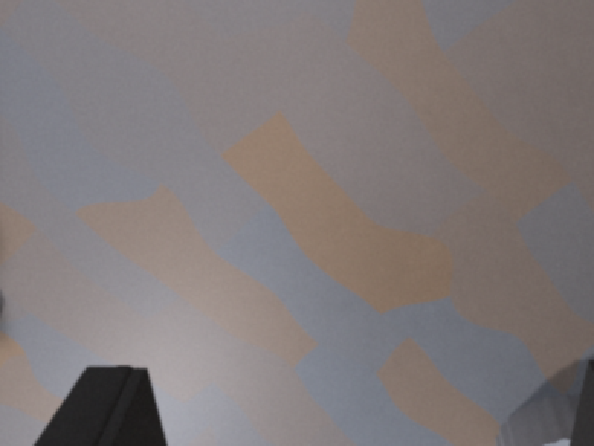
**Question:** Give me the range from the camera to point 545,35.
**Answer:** 5 inches

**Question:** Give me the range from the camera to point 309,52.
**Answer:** 6 inches

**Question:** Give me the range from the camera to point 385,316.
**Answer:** 7 inches

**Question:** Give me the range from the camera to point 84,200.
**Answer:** 7 inches

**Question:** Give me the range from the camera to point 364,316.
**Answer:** 7 inches

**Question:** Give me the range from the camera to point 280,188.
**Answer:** 6 inches

